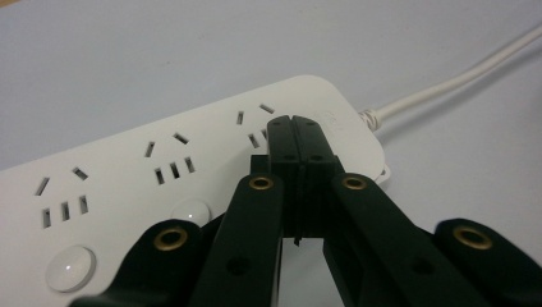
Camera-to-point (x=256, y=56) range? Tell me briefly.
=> Close to 7.8 inches.
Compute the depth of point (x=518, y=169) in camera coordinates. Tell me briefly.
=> 6.2 inches.
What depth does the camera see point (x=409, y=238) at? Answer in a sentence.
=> It's about 2.2 inches away.
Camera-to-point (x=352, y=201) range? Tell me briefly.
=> Maybe 2.7 inches.
